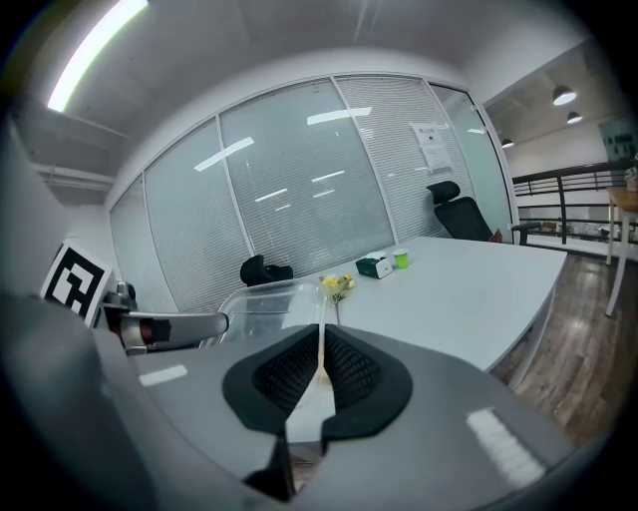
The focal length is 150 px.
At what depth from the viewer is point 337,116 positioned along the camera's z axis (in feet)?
3.204

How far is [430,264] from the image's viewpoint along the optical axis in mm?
568

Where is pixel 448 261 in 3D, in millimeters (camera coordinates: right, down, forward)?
(530, 40, 524)

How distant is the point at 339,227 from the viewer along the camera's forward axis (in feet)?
3.564

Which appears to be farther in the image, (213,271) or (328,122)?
(213,271)

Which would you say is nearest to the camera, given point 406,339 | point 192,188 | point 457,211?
point 406,339

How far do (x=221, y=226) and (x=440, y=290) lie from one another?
1.377 m

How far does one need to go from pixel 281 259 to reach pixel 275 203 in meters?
0.423

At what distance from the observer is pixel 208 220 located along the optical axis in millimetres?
1045

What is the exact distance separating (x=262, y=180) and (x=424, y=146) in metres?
1.416

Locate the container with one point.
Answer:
[265,299]

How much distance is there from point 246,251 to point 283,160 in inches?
29.38

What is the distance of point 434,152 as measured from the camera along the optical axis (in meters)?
1.033

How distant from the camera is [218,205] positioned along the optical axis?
103.5 centimetres

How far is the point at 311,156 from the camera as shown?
1.015 m

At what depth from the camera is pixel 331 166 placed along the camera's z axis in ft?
3.379

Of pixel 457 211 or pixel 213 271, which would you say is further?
pixel 213 271

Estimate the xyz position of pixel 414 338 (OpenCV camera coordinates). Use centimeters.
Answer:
(20.3, 19.0, 27.4)
